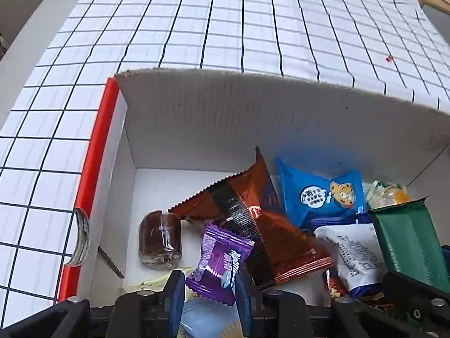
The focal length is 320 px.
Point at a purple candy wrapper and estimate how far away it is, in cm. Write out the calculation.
Location: (222, 263)
Edges: (208, 299), (231, 232)
Apparent span = sqrt((231 - 208)^2 + (299 - 232)^2) = 71 px
Real span ≈ 3.8 cm
Depth = focal length * real span / apparent span = 320 * 3.8 / 71 = 17.1 cm
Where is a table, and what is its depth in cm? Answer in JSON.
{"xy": [2, 183], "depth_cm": 26.1}
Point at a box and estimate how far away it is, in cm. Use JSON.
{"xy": [289, 107], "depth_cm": 20.6}
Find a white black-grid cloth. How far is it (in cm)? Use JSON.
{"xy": [255, 27], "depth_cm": 38.5}
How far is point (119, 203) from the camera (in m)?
0.214
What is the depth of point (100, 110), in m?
0.169
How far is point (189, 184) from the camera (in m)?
0.270
